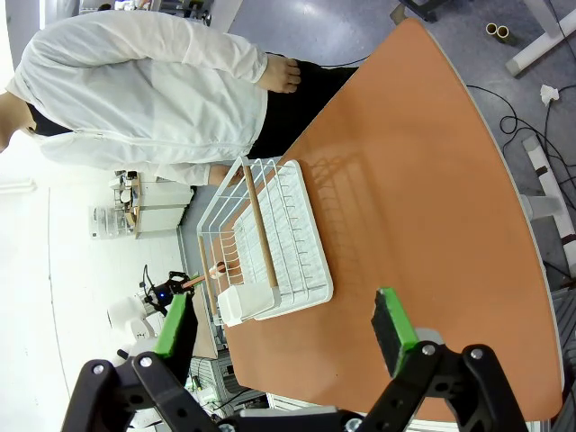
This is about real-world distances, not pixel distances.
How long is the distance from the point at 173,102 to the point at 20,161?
3706 mm

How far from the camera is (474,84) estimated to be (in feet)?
3.51

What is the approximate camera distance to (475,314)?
37.6 centimetres

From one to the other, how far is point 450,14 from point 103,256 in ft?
13.31

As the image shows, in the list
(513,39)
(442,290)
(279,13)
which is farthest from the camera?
(279,13)

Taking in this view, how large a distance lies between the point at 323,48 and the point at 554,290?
1969 millimetres

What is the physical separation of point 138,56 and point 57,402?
3.76m

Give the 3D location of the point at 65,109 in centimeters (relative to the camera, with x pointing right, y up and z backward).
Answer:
(-51.1, 25.8, -59.0)

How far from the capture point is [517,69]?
861mm

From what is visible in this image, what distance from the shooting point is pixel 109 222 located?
12.194 ft

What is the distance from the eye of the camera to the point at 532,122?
2.895 ft

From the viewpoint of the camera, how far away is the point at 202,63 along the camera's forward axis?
622 mm

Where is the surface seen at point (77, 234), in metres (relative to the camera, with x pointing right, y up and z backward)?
(-2.593, -0.148, -3.431)

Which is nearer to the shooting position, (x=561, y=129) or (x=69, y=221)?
(x=561, y=129)

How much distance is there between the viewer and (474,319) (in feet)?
1.24

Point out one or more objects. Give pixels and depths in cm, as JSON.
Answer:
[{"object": "table", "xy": [423, 180], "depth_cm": 45.3}]

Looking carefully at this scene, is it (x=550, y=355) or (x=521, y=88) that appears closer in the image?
(x=550, y=355)

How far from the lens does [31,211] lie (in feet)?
10.36
